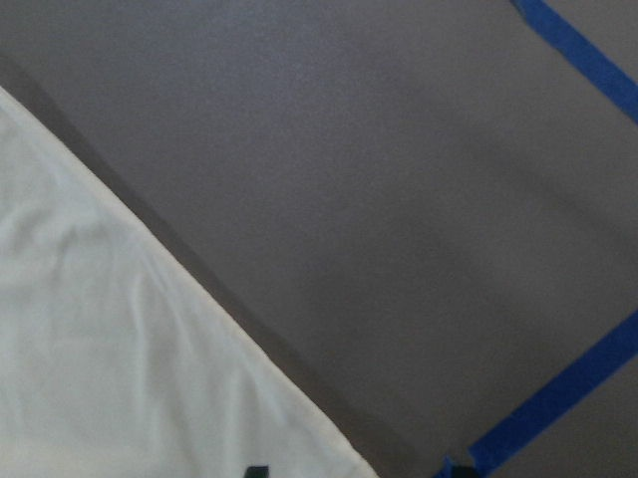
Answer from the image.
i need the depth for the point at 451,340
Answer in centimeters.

Approximately 15.8cm

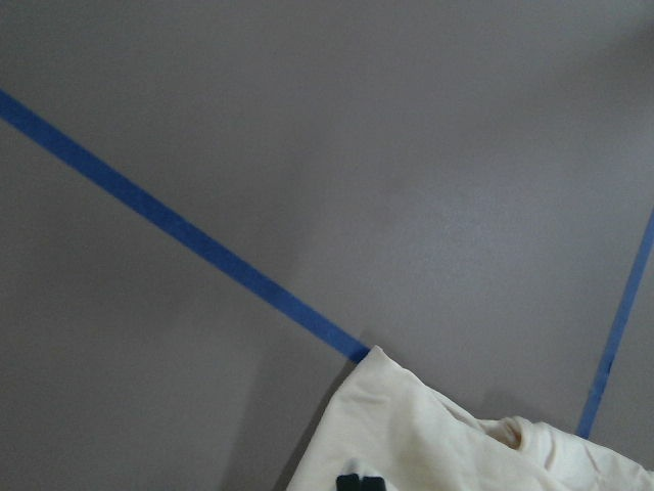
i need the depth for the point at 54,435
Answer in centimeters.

Approximately 19.2cm

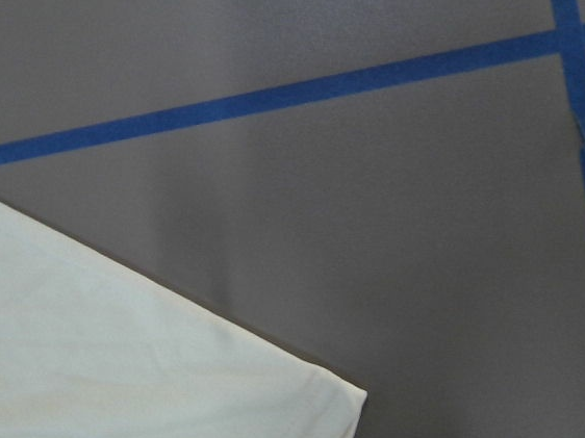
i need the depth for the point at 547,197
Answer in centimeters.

Approximately 19.8cm

